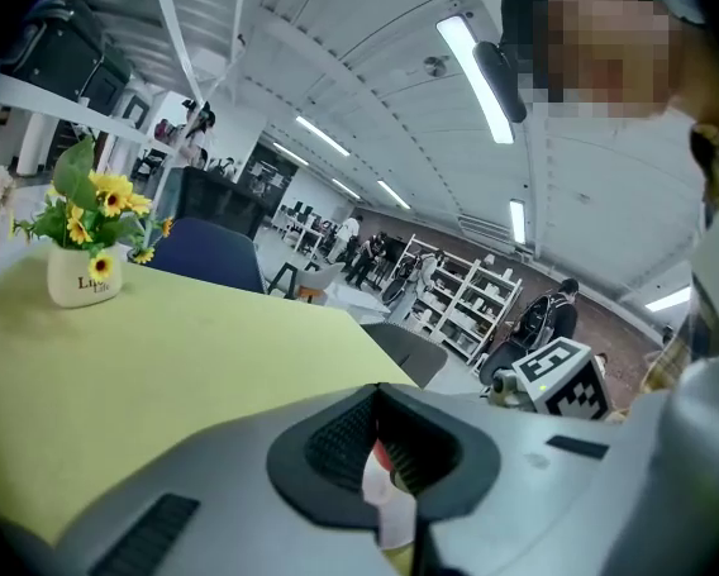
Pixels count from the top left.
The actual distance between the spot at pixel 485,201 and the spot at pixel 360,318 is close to 3.09m.
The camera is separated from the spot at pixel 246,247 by 0.66m.
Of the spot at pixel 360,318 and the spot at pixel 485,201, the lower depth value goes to the spot at pixel 360,318.
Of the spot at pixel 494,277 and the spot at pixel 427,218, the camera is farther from the spot at pixel 427,218.
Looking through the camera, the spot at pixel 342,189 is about 4.74m away.
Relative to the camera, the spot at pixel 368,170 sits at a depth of 4.39m.
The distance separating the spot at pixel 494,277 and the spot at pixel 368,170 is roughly 3.89m.
